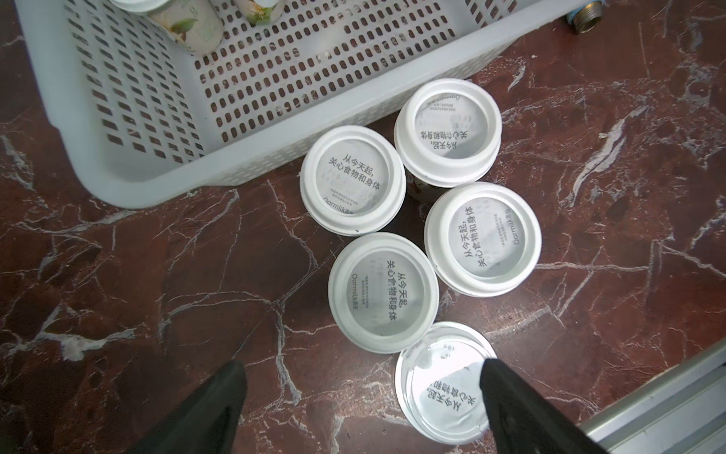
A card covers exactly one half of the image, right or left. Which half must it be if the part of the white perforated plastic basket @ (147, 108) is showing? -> right
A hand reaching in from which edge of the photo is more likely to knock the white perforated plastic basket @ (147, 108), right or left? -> left
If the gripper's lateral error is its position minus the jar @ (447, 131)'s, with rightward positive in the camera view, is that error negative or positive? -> negative
